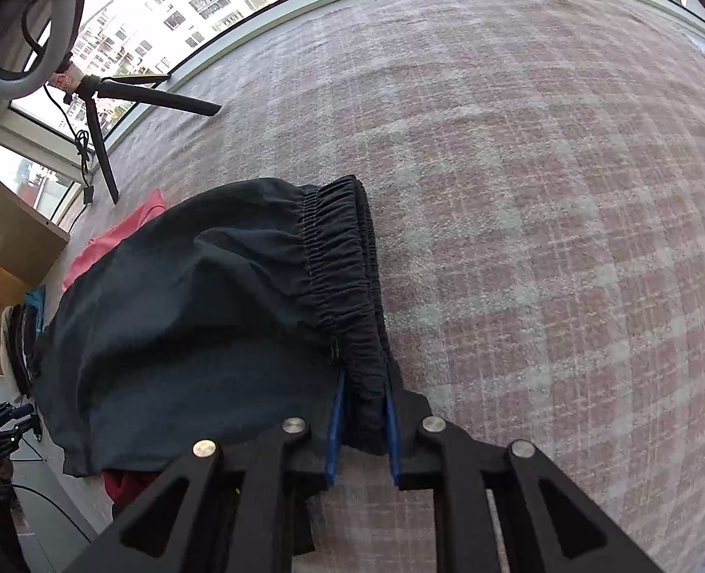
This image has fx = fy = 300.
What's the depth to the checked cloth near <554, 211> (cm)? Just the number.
12.8

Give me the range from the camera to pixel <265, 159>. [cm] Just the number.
20.5

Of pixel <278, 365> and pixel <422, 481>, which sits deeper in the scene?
pixel <278, 365>

